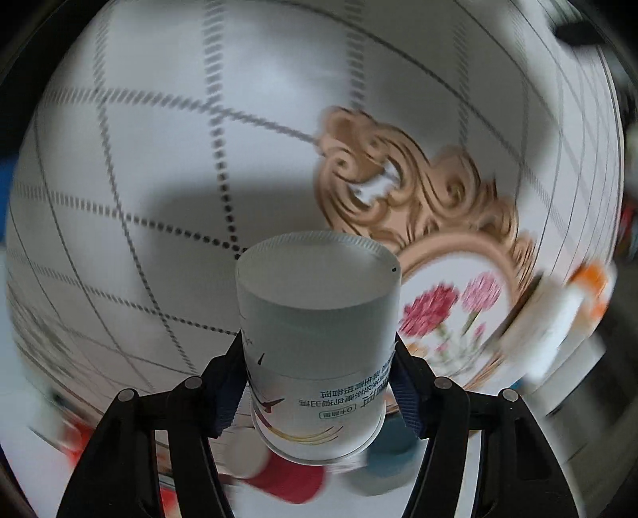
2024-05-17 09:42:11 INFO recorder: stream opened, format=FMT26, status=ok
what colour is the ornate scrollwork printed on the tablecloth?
a coppery gold-brown
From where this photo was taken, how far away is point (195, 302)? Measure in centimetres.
approx. 13.5 cm
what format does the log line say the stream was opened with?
the stream was opened with format FMT26.
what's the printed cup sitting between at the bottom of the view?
it's between the two black gripper fingers.
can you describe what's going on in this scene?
a black gripper is positioned around an upside-down paper cup with printed writing on it, seen through a wide, curved lens. below it is a pale cloth with a grid pattern and an ornate frame around pink flowers. other items, including something red and something orange and white, are blurry around the edges.
